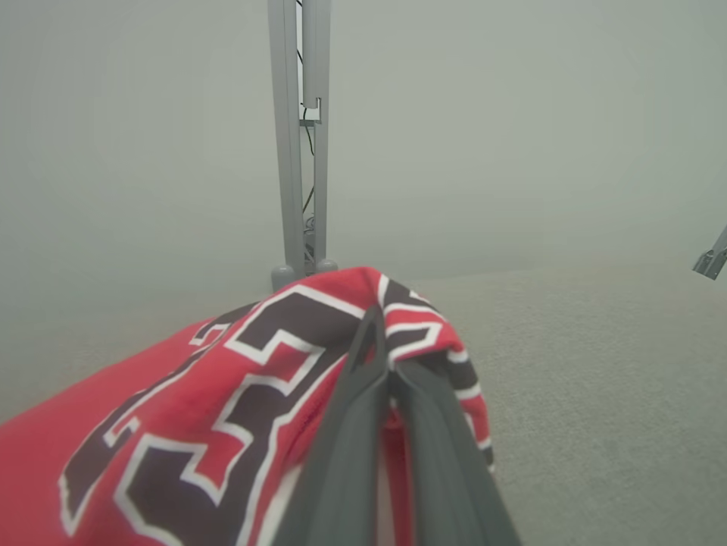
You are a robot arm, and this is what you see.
<question>What depth would a depth sensor at the camera report for the upright metal post at [291, 151]? Answer in a sentence.</question>
<answer>From the viewpoint of this photo, the upright metal post at [291, 151] is 0.555 meters away.</answer>
<question>Which is closer to where the photo was taken from, the surface at [280, 166] or the surface at [599, 233]? Answer in a sentence.</question>
<answer>Between the surface at [599, 233] and the surface at [280, 166], the nearer to the camera turns out to be the surface at [280, 166].</answer>
<question>Give me the direct distance from the upright metal post at [291, 151] to the surface at [659, 108]. Answer in a sentence.</question>
<answer>The estimated distance from the surface at [659, 108] to the upright metal post at [291, 151] is 0.651 meters.</answer>
<question>Say the depth of the surface at [104, 107]. Answer in a sentence.</question>
<answer>In camera coordinates, the surface at [104, 107] has a depth of 0.476 meters.</answer>
